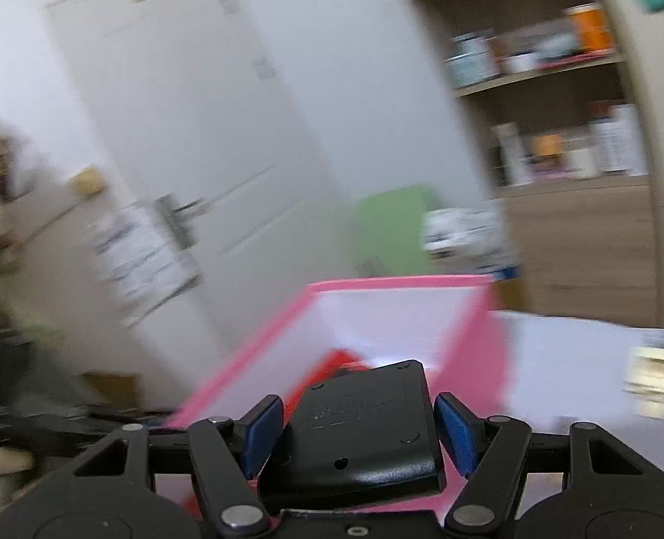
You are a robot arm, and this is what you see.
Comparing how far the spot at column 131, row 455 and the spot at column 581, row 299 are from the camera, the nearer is the spot at column 131, row 455.
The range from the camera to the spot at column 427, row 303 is 34.4 cm.
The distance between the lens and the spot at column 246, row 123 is 152.5 cm.
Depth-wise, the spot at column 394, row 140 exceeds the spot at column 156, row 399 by 34.2 cm.
